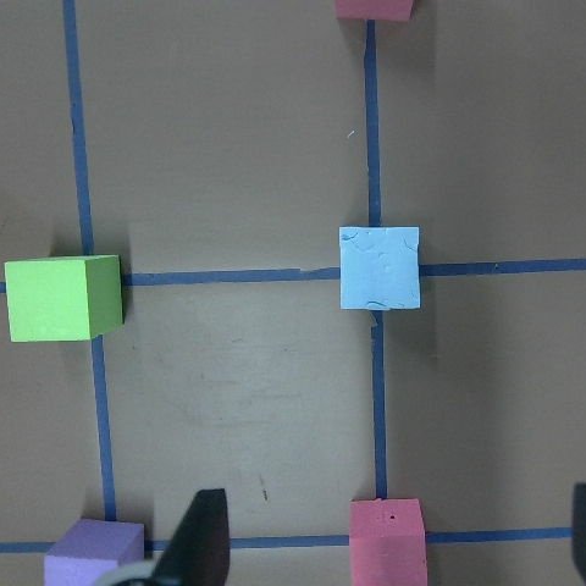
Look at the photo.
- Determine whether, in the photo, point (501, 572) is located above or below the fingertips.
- below
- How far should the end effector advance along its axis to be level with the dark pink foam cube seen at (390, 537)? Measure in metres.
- 0.264 metres
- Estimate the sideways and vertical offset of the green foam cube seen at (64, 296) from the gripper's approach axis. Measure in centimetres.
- left: 22.2 centimetres / up: 3.0 centimetres
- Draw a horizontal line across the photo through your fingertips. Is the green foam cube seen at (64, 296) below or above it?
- above
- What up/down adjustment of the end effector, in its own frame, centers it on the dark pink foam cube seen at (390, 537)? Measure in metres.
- down: 0.160 metres
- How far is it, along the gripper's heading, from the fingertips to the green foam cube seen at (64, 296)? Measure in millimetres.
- 254 millimetres
